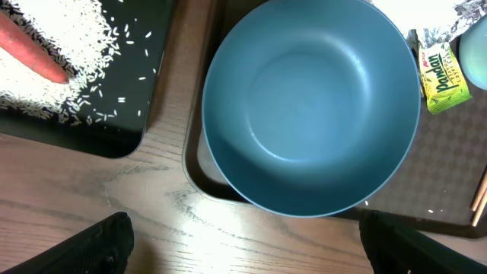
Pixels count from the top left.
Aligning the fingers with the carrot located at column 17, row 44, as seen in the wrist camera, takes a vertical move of 5.2 cm up.
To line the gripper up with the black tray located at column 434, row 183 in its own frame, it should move 23.3 cm to the right and 11.1 cm down.
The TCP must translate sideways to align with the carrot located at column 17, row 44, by 19.2 cm to the left.
